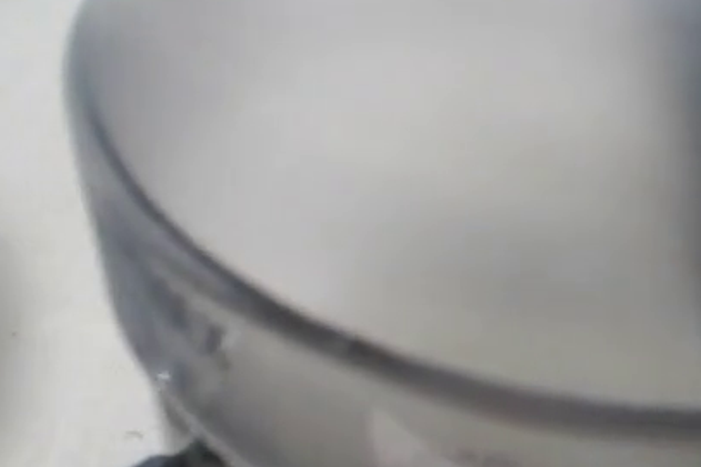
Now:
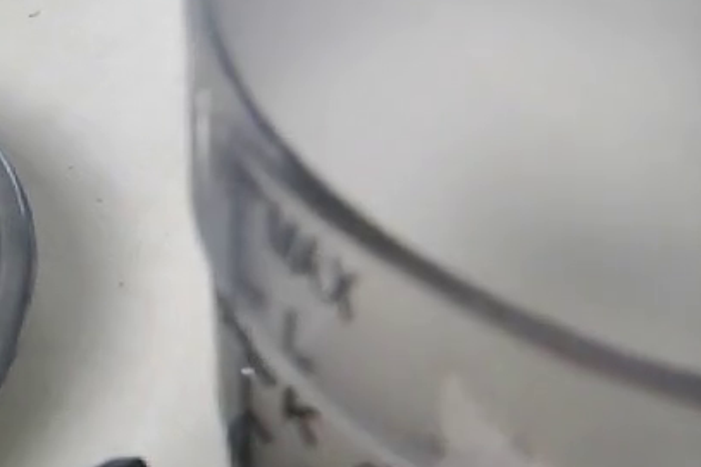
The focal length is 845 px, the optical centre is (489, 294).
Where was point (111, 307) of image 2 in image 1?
[4, 359]
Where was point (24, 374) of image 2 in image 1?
out of view
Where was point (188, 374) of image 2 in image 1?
[89, 417]
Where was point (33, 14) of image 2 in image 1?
out of view
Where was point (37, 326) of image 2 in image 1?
out of view
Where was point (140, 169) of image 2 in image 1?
[28, 217]
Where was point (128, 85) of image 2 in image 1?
[11, 133]
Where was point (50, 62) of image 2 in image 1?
out of view
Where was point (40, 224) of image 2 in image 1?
out of view
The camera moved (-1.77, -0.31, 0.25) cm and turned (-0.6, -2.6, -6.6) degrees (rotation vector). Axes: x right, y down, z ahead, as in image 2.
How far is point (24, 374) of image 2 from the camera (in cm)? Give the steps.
In image 1: out of view, so can't triangulate
Depth by eye ~ 21.9 cm
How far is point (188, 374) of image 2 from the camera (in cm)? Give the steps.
In image 1: (89, 417)
Lens distortion: small
With the camera's turn undone = (89, 417) rotated by (0.6, 2.6, 6.6) degrees = (125, 362)
Shift in x = 125 - 188 = -63 px
Pixels from centre = 125 - 489 = -364 px
Depth = (focal length * move right - pixels from centre * move ahead) / shift = (845 * (-1.77) - (-364) * 0.25) / (-63) = (-1495.65 - (-91)) / (-63) = -1404.65 / (-63) = 22.3 cm
